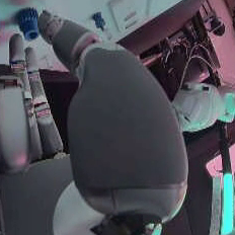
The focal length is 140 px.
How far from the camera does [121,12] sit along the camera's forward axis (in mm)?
179

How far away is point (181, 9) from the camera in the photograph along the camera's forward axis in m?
0.355

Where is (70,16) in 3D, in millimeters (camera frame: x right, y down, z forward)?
(-52, -96, 136)

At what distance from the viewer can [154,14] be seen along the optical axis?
0.275m

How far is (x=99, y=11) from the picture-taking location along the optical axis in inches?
6.37

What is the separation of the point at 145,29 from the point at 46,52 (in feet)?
0.940

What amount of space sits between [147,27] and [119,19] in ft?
0.604

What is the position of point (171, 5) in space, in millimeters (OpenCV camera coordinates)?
(144, -193, 274)

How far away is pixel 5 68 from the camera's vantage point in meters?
0.152

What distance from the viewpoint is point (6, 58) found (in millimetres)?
131

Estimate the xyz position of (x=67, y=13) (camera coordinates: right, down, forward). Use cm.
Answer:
(-5.3, -9.5, 12.8)

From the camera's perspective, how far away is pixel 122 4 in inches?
6.29

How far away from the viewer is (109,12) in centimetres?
17.7

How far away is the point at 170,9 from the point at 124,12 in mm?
197

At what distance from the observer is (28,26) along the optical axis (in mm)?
87
